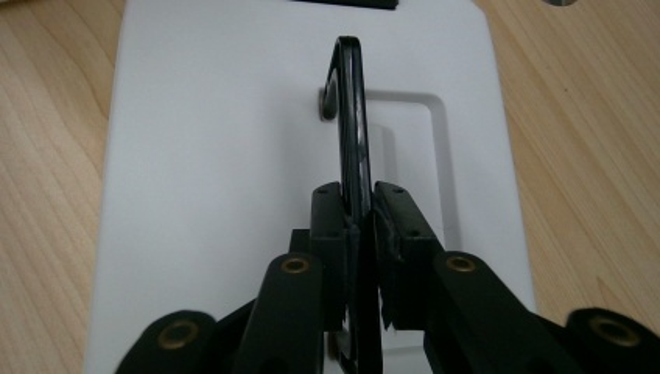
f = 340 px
What is the distance between the camera and pixel <206, 94>? Use cm. Return JSON. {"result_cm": 15.1}
What is the distance between the camera and pixel <36, 239>? Use cm. Return JSON. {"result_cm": 14.1}
What is the distance between the camera and pixel <214, 254>? Use cm. Return JSON. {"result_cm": 14.1}
What is the distance between the camera and pixel <316, 158>? Use cm. Return JSON. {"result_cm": 15.8}
What is the distance between the camera and pixel <553, 211>? Use cm. Return JSON. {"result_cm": 19.3}
What is the distance between the camera and pixel <95, 352>? Use cm. Return JSON. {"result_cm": 12.7}
